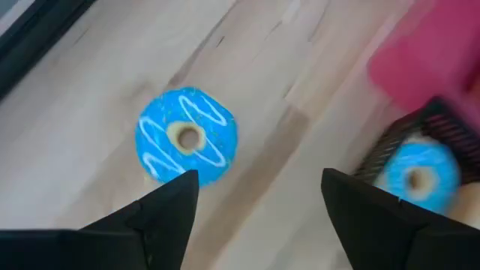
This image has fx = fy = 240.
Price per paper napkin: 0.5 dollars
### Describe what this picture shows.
A gripper's dark jaws are over a wooden surface with a blue-iced donut on it, while another blue donut sits in a dark container near a blurry pink object.

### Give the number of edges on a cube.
12 edges

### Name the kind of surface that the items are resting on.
They are on a light wooden surface.

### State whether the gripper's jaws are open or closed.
Open

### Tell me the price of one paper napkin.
One paper napkin costs 0.5 dollars.

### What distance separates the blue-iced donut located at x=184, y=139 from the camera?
The distance from the camera to the blue-iced donut located at x=184, y=139 is 193 millimetres.

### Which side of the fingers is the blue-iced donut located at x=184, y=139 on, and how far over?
The side offset from the fingertips to the blue-iced donut located at x=184, y=139 works out to 55 millimetres to the left.

